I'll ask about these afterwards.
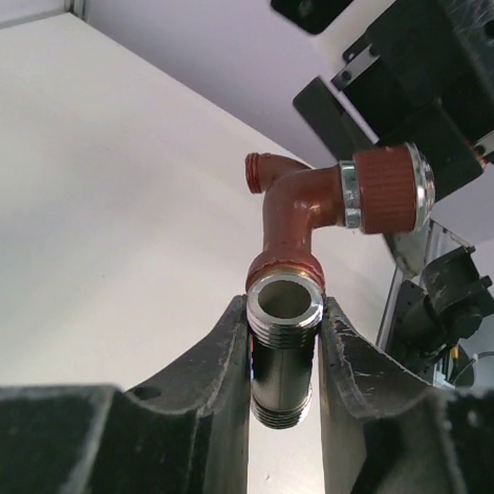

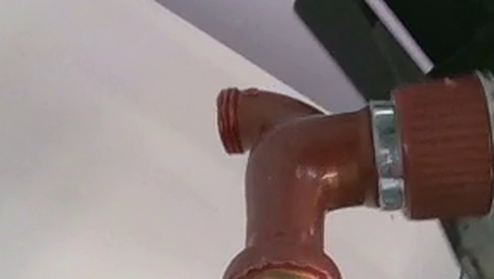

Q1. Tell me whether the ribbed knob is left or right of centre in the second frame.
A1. Right

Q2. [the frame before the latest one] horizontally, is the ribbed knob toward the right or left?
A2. Right

